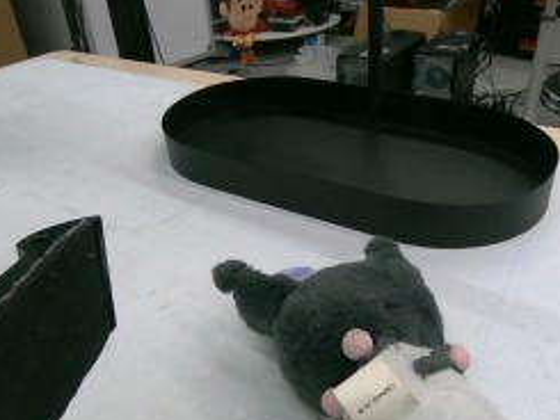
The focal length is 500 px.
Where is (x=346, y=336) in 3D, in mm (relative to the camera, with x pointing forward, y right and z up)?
(162, 22, -42)

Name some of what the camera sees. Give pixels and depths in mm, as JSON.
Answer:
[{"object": "small paper tag", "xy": [380, 393], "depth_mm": 134}]

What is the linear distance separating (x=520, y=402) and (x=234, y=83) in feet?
1.17

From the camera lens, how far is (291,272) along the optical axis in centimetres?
26.5

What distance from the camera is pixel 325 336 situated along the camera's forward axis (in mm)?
168

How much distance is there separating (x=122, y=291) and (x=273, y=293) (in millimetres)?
105

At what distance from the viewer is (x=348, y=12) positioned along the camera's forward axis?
299.1 centimetres

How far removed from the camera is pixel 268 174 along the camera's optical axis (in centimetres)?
32.1

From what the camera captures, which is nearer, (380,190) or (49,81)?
(380,190)

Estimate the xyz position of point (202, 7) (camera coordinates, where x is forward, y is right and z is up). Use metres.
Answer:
(2.621, -0.405, 1.062)

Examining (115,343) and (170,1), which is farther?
(170,1)

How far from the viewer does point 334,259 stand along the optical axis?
0.28 meters

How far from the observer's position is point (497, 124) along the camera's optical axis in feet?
1.22

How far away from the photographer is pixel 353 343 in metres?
0.16

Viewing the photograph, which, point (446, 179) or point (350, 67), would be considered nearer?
point (446, 179)

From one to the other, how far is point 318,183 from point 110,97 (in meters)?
0.34

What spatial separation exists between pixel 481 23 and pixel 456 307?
287.3 centimetres

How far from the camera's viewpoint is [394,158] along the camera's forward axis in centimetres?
37.9
